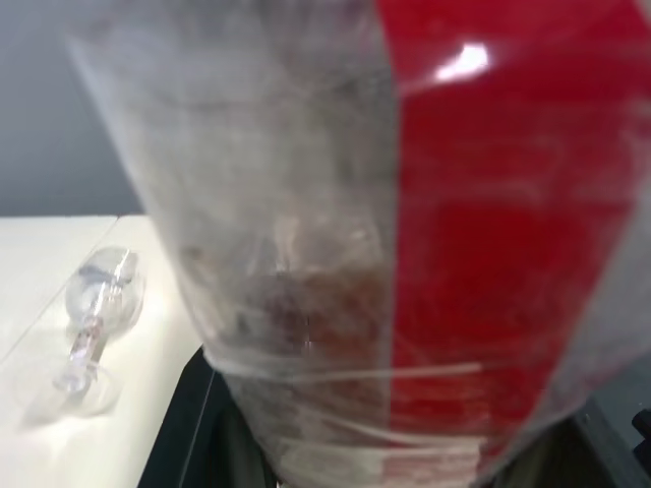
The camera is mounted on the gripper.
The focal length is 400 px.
the spot at pixel (x=30, y=414) camera range:
31.1 cm
the spot at pixel (x=65, y=465)/the spot at pixel (x=229, y=401) closer to camera:
the spot at pixel (x=229, y=401)
measured distance the spot at pixel (x=229, y=401) to the spot at pixel (x=48, y=453):
32.1 cm
the spot at pixel (x=209, y=366) distance from the spot at pixel (x=107, y=308):
39.0 cm
camera range to the spot at pixel (x=48, y=453):
29.0 cm
nearer to lens (the spot at pixel (x=44, y=421) / the spot at pixel (x=209, y=366)):
the spot at pixel (x=209, y=366)
Euclidean distance the spot at pixel (x=44, y=421) to the spot at pixel (x=65, y=465):
4.4 cm
the spot at pixel (x=107, y=308) range from camera:
40.1 cm
